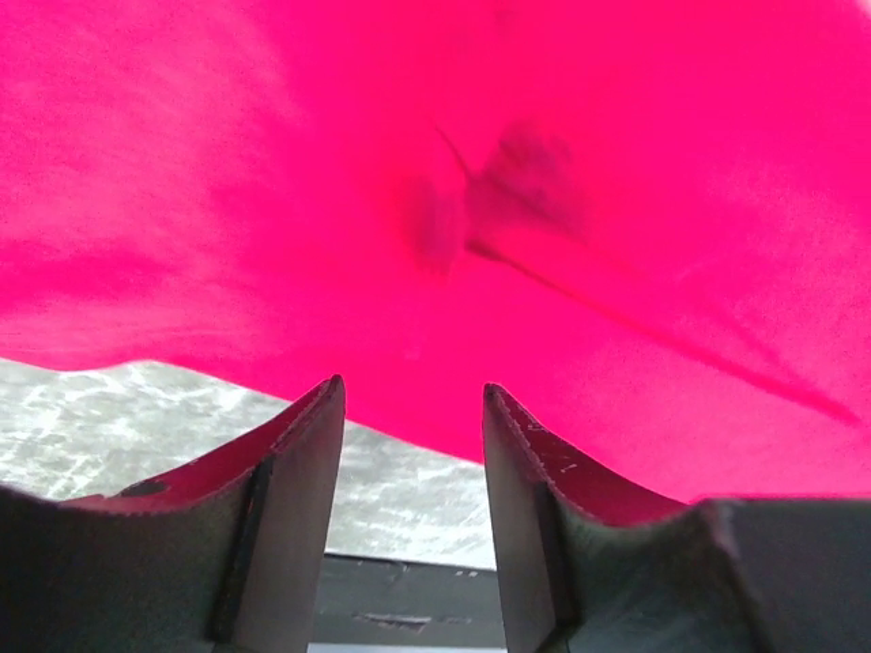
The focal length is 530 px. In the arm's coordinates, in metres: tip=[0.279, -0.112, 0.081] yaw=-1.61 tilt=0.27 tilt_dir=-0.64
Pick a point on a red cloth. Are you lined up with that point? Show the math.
Red cloth: at (594, 207)
Spot straight below the gripper: (391, 264)
Error right in the image ≈ 0.075 m
Error up in the image ≈ 0.022 m
Image right, in the arm's axes = (cos(yaw), sin(yaw)) = (cos(-1.61), sin(-1.61)) = (-0.039, -0.999)
Image up, in the arm's axes = (-sin(yaw), cos(yaw)) = (0.999, -0.039)
Move = error right * image right + error up * image up = 0.075 * (-0.039, -0.999) + 0.022 * (0.999, -0.039) = (0.019, -0.076) m
Goal = tip + move = (0.279, -0.112) + (0.019, -0.076) = (0.298, -0.188) m
Length of the move = sqrt(0.019^2 + (-0.076)^2) = 0.078 m
Lined up (within 0.02 m)? 0.078 >= 0.02, so no
